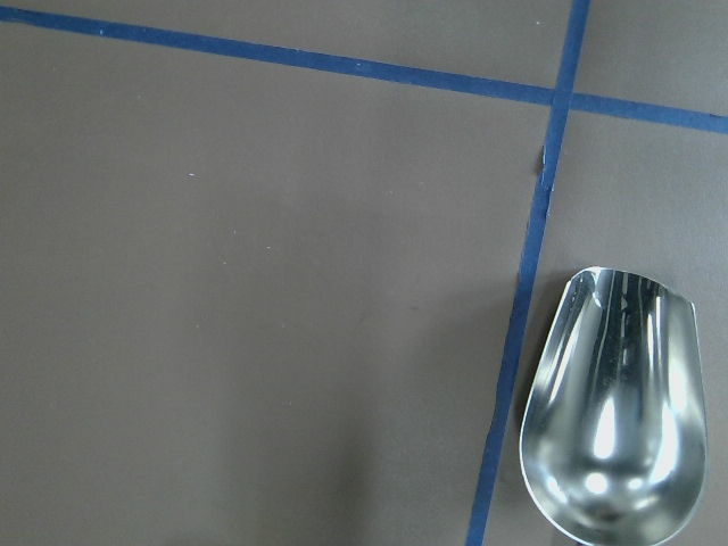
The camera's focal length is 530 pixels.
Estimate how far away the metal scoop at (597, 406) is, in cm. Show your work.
True size ≈ 9.3 cm
Edge pixels: (527, 406), (703, 406)
Apparent size = 703 - 527 = 176 px
Depth = focal length · true size / apparent size = 530 · 9.3 / 176 = 28.0 cm
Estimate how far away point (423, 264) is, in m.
0.32
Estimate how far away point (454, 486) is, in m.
0.32
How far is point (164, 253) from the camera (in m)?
0.33
